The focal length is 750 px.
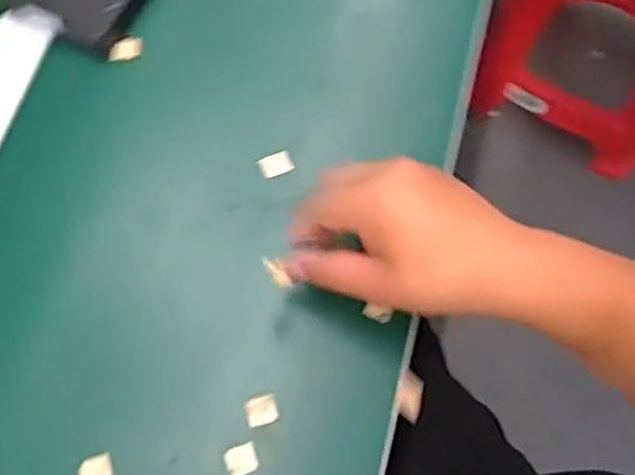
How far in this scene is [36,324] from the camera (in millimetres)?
454

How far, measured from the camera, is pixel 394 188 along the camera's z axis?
1.316 feet

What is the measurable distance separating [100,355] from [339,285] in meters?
0.16

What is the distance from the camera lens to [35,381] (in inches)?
17.47

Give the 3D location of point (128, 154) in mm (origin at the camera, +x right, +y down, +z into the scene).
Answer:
(-127, -56, 504)

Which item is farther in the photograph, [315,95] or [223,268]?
[315,95]

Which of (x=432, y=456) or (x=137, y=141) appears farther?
(x=432, y=456)

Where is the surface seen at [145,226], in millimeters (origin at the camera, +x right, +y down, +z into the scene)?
(-113, -8, 492)

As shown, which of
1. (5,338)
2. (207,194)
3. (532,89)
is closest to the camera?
(5,338)

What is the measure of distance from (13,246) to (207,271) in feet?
0.39

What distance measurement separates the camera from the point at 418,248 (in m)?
0.40

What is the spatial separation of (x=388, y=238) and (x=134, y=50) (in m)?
0.25

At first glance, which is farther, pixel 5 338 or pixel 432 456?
pixel 432 456

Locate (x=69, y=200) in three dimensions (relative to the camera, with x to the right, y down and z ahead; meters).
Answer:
(-0.160, -0.024, 0.485)

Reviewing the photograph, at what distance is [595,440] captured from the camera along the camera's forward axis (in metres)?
0.74

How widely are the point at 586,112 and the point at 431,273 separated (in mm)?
939

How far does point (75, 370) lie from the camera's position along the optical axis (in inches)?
17.77

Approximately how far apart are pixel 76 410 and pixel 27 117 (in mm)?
196

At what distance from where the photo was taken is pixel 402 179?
15.85 inches

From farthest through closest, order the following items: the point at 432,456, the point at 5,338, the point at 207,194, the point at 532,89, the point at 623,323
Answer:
the point at 532,89 > the point at 432,456 > the point at 207,194 > the point at 5,338 > the point at 623,323

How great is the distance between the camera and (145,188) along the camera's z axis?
1.639 ft

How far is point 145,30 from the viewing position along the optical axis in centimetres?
54.6

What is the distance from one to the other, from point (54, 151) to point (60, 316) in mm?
111
